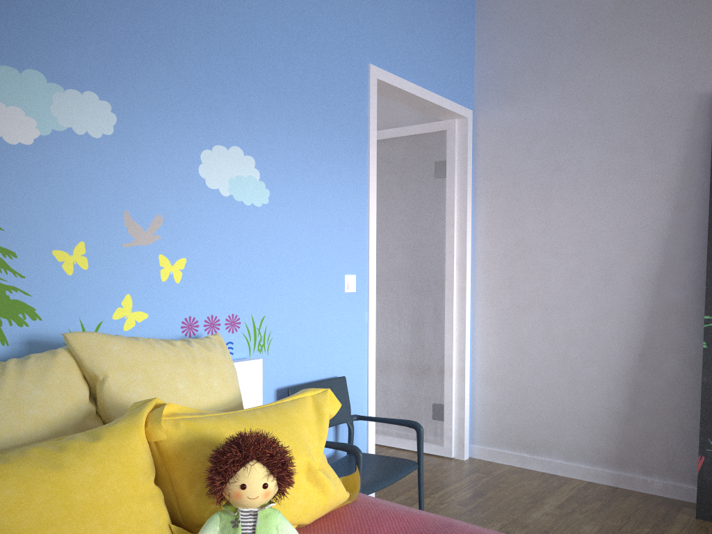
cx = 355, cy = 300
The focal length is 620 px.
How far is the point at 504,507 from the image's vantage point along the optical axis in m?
3.00

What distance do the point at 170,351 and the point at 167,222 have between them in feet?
1.73

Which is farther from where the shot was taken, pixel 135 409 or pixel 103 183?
pixel 103 183

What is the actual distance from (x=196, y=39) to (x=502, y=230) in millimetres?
2144

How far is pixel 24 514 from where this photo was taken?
110 centimetres

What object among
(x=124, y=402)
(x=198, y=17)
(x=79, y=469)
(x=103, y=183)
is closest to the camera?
(x=79, y=469)

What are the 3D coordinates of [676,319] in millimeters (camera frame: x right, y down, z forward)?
(1613, 94, 3102)

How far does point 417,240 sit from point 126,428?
279 centimetres

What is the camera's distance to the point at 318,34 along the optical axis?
8.65ft

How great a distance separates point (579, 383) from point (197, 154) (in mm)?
2391

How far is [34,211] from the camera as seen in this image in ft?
5.68

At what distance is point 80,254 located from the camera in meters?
1.84

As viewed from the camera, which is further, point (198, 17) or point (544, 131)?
point (544, 131)

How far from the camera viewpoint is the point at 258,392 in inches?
90.8

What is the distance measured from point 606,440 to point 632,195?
1312 millimetres

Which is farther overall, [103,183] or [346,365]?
[346,365]

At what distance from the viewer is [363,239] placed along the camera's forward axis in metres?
2.92

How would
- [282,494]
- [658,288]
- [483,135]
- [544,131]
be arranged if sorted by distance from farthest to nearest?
[483,135], [544,131], [658,288], [282,494]

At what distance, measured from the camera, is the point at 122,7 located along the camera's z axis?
6.31 feet

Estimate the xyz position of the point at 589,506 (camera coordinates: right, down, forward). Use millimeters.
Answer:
(1141, 1006, 3013)

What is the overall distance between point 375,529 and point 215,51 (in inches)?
67.1

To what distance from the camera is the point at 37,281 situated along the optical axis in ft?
5.73

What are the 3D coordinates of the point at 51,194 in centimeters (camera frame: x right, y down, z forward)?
(-87, -31, 177)
